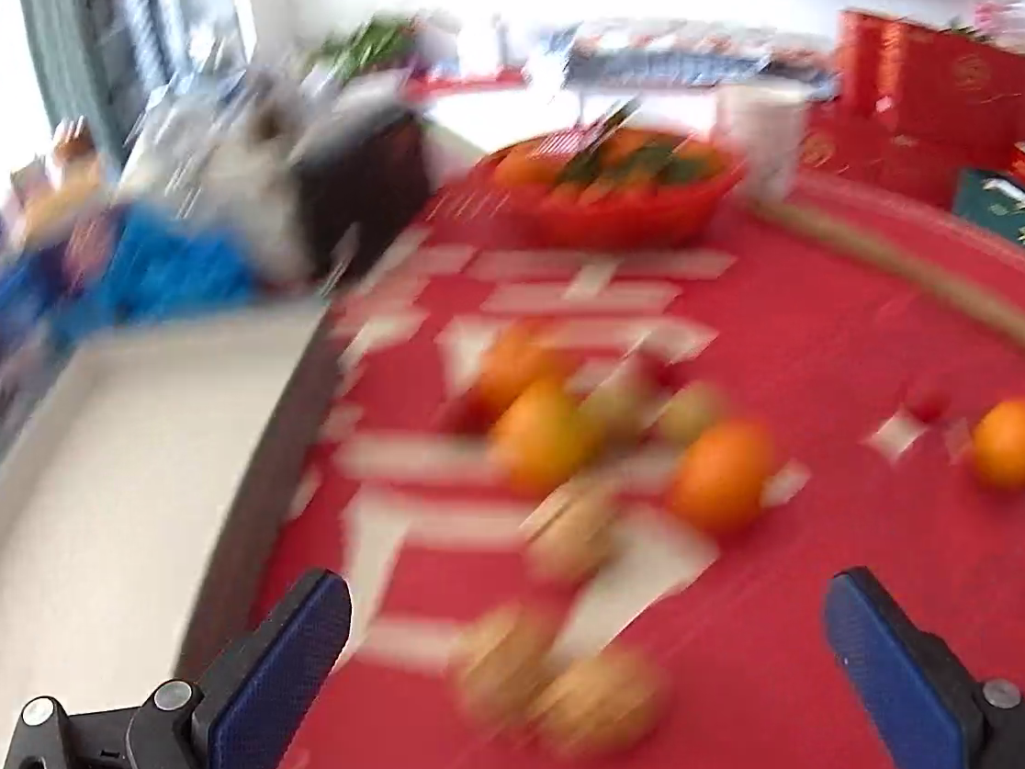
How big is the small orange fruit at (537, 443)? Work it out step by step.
Actual size ~ 3.3 cm
Opposite edges: (504, 471), (579, 409)
Size in the image = sqrt((579 - 504)**2 + (471 - 409)**2) = 97 px
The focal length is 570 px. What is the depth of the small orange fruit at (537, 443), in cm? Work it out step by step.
Depth = focal length * actual size / size in the image = 570 * 3.3 / 97 = 19.4 cm
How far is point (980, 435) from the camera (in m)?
0.184
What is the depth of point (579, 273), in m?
0.318
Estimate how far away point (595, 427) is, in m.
0.199
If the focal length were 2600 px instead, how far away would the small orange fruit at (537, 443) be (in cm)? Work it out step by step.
Depth = focal length * actual size / size in the image = 2600 * 3.3 / 97 = 88.5 cm
